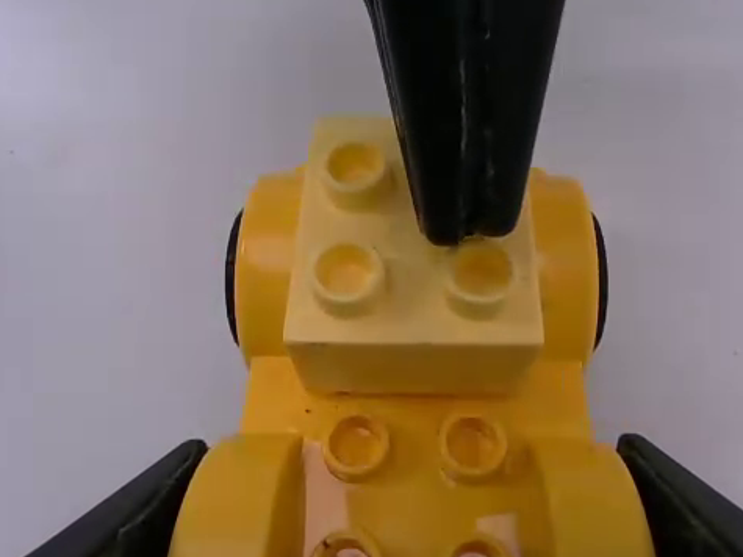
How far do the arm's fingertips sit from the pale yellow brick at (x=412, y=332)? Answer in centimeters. about 2.8 centimeters
